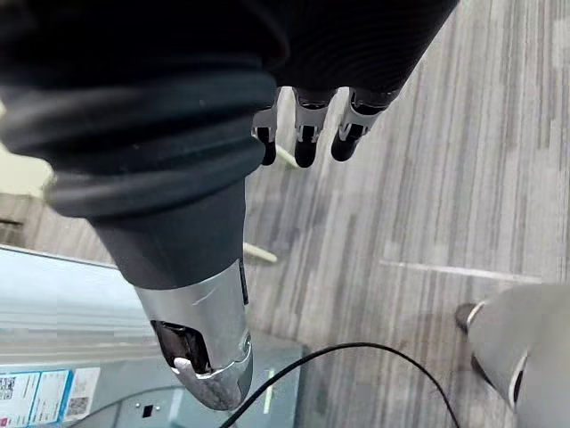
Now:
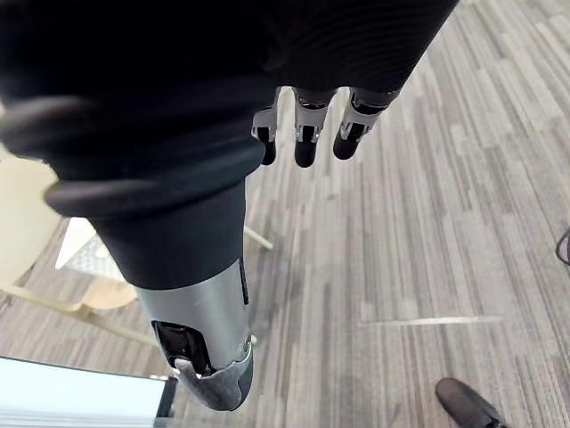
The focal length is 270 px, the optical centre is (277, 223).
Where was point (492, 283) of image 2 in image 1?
[544, 242]
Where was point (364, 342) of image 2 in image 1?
[382, 280]
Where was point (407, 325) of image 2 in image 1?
[431, 271]
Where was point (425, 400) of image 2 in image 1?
[432, 344]
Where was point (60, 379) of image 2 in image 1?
[101, 281]
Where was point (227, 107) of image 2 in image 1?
on the gripper
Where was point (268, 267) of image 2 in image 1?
[293, 187]
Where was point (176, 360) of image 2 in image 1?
on the gripper
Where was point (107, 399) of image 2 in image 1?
hidden
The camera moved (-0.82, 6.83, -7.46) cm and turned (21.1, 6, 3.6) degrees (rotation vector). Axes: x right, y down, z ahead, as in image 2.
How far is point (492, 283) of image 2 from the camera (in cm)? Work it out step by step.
In image 1: (544, 242)
Lens distortion: small
With the camera's turn undone = (544, 242) rotated by (-21.1, -6, -3.6) degrees = (516, 326)
Disparity in y = 326 - 283 = 43 px
Pixels from centre = 326 - 223 = 103 px
Depth = (focal length × move down - pixels from centre × move ahead) / disparity = (270 × 6.83 - 103 × (-7.46)) / 43 = (1844.1 - (-768.38)) / 43 = 2612.48 / 43 = 60.8 cm
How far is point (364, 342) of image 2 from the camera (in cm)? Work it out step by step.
In image 1: (382, 280)
Lens distortion: small
With the camera's turn undone = (382, 280) rotated by (-21.1, -6, -3.6) degrees = (371, 386)
Disparity in y = 386 - 342 = 44 px
Pixels from centre = 386 - 223 = 163 px
Depth = (focal length × move down - pixels from centre × move ahead) / disparity = (270 × 6.83 - 163 × (-7.46)) / 44 = (1844.1 - (-1215.98)) / 44 = 3060.08 / 44 = 69.5 cm
